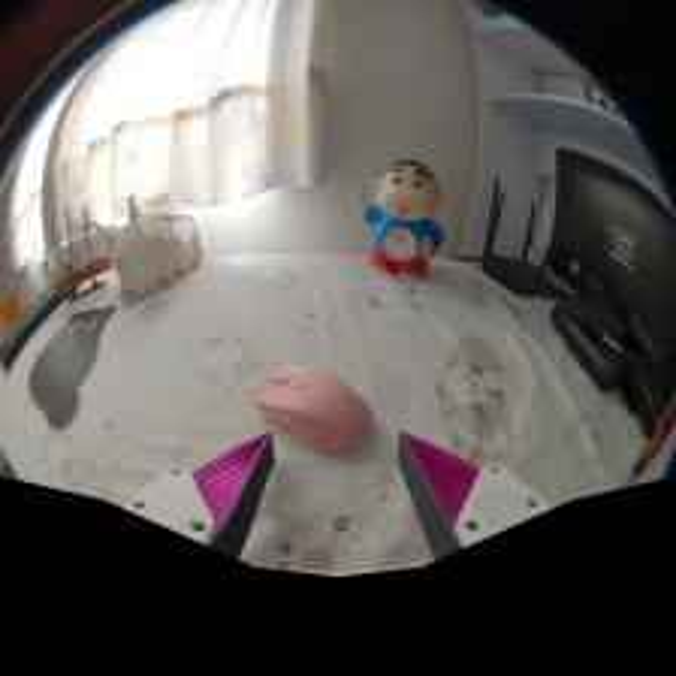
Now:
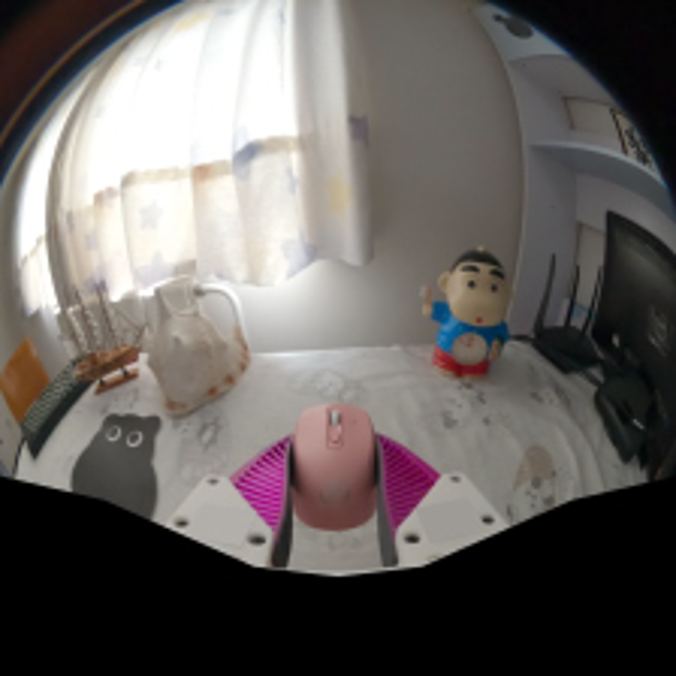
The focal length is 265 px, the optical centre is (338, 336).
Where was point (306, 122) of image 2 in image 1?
[275, 76]
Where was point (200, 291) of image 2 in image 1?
[169, 217]
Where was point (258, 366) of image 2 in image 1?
[207, 266]
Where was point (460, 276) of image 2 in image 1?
[387, 177]
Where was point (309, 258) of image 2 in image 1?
[267, 184]
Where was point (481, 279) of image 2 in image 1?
[405, 176]
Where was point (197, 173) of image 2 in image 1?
[177, 116]
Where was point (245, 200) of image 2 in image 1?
[214, 134]
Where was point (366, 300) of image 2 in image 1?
[319, 225]
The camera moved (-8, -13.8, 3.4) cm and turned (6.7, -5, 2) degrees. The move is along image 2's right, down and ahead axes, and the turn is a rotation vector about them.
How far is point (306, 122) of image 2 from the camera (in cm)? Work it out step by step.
Match in image 1: (275, 76)
Lens distortion: too large to triangulate
Estimated depth ≈ 48.2 cm
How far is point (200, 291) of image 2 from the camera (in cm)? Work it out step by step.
Match in image 1: (169, 217)
Lens distortion: too large to triangulate
Estimated depth ≈ 65.5 cm
